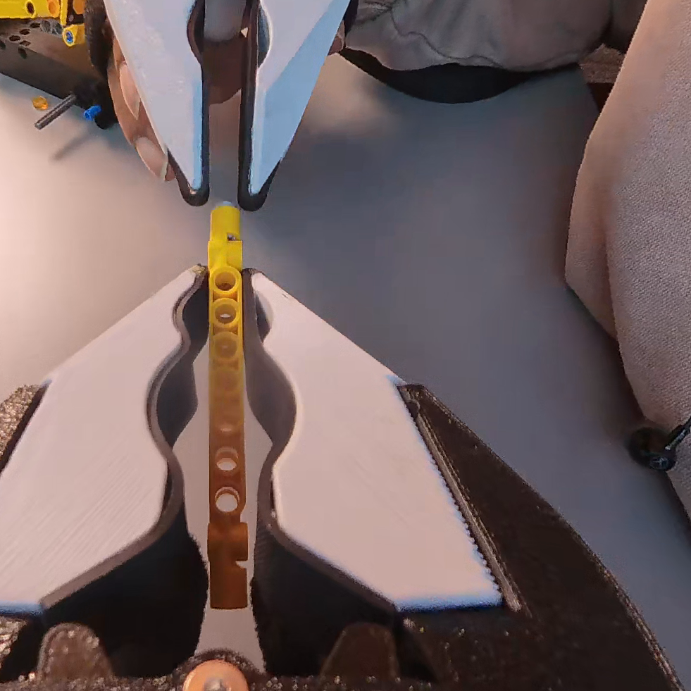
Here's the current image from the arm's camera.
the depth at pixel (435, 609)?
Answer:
Around 67 mm
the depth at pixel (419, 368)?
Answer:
Around 234 mm
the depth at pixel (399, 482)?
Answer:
Around 82 mm
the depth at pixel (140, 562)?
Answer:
Around 65 mm
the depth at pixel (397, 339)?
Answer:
Around 240 mm
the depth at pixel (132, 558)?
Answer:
Around 65 mm
